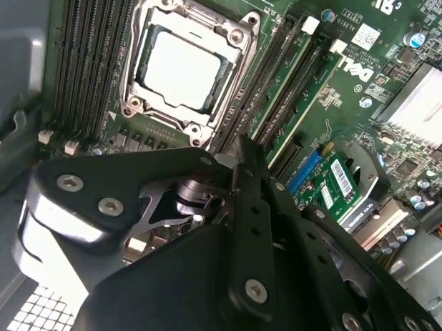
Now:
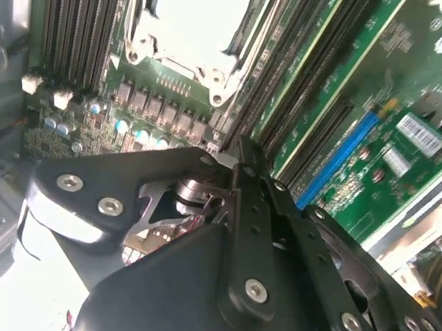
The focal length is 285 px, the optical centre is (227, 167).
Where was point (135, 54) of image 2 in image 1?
[129, 110]
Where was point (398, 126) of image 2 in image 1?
[331, 167]
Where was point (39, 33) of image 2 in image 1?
[50, 95]
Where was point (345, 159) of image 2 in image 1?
[299, 187]
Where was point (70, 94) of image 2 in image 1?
[77, 142]
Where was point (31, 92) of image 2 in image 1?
[45, 143]
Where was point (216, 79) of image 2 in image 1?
[194, 129]
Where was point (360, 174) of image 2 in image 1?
[307, 202]
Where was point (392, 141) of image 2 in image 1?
[327, 178]
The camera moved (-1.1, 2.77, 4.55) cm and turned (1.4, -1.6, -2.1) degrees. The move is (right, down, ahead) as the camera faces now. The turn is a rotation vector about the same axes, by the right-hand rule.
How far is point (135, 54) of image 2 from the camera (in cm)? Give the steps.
Match in image 1: (129, 110)
Lens distortion: small
Corrected for the turn = (129, 110) rotated by (-1.4, 1.6, 2.1) degrees = (140, 114)
Disparity in y = 114 − 54 = 60 px
Pixels from centre = 114 − 167 = -53 px
Depth = (focal length × move down − pixels from centre × move ahead) / disparity = (285 × 2.77 − (-53) × 4.55) / 60 = (789.45 − (-241.15)) / 60 = 1030.6 / 60 = 17.2 cm
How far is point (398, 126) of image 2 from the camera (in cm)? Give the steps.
Match in image 1: (331, 167)
Lens distortion: small
Corrected for the turn = (331, 167) rotated by (-1.4, 1.6, 2.1) degrees = (340, 178)
Disparity in x = 340 − 398 = -58 px
Pixels from centre = 340 − 227 = 113 px
Depth = (focal length × move right − pixels from centre × move ahead) / disparity = (285 × (-1.1) − 113 × 4.55) / (-58) = (-313.5 − 514.15) / (-58) = -827.65 / (-58) = 14.3 cm
